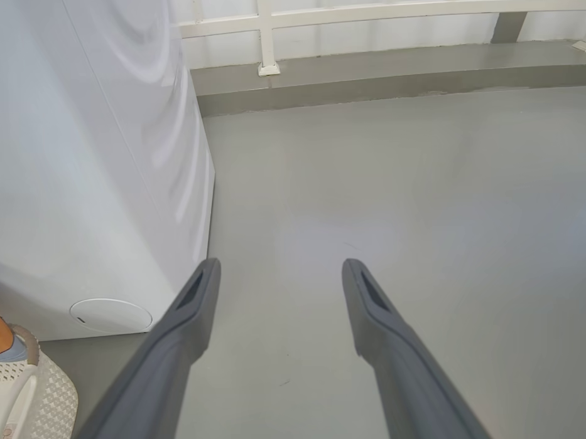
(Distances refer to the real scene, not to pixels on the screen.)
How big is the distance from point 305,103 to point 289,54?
10.33 inches

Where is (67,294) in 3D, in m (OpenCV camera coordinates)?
(-0.283, 0.095, 0.361)

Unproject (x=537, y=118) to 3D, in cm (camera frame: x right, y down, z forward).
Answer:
(68.2, -28.1, 86.6)

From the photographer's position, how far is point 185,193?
477 mm

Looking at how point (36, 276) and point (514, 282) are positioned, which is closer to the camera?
point (36, 276)

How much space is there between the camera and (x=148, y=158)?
0.337 metres

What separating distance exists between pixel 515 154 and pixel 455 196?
24.1 centimetres

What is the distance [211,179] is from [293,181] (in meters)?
0.189

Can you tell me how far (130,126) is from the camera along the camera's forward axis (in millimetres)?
296

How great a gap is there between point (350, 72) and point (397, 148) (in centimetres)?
37.4

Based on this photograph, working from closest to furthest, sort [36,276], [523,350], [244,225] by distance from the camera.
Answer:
[36,276] → [523,350] → [244,225]

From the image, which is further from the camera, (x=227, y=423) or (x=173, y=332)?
(x=227, y=423)

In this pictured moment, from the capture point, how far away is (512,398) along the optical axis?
378 millimetres

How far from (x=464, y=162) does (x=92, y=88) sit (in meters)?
0.757

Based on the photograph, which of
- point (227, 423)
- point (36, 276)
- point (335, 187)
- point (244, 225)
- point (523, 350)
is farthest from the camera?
point (335, 187)

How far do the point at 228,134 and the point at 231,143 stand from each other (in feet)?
0.174

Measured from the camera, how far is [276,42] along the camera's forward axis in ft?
3.494

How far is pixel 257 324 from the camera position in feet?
1.539

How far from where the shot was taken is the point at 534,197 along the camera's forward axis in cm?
63.9

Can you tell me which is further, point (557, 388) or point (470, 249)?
point (470, 249)

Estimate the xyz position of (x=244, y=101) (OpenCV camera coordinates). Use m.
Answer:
(-0.150, -0.372, 0.952)

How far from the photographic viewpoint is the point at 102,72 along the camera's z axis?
0.816 feet

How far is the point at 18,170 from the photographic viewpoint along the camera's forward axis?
0.771 ft
